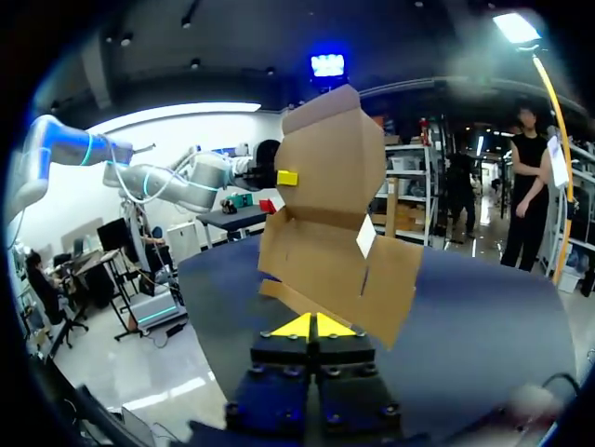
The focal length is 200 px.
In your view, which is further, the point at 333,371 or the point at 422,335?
the point at 422,335

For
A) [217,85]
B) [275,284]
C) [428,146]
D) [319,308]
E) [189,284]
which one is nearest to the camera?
[319,308]

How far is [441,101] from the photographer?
2096mm

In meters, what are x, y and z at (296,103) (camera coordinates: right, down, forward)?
(-0.301, -2.703, 3.214)

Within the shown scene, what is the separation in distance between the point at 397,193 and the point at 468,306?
8.067ft

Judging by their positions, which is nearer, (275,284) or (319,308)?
(319,308)

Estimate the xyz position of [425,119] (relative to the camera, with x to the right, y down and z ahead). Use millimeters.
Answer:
(1460, -1526, 1830)

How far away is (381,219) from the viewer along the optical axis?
287.1cm

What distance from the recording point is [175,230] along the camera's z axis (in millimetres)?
2263

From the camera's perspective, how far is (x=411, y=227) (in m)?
2.56

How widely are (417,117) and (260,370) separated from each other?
2894mm

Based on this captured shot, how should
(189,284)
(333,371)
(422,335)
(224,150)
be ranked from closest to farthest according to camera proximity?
(333,371) → (422,335) → (189,284) → (224,150)

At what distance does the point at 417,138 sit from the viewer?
6.629 ft

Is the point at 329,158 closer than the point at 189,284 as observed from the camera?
Yes

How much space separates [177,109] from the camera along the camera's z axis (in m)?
1.91

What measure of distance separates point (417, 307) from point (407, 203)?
104.68 inches

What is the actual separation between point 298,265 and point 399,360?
0.25 meters

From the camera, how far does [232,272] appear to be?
1.796 feet

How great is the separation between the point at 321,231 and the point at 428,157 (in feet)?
8.07

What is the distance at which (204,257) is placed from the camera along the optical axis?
2.237 ft

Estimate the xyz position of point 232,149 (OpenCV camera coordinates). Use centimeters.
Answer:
(-60.3, -69.0, 130.2)

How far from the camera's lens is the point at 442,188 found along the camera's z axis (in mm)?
2245

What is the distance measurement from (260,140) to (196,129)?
125.5 centimetres
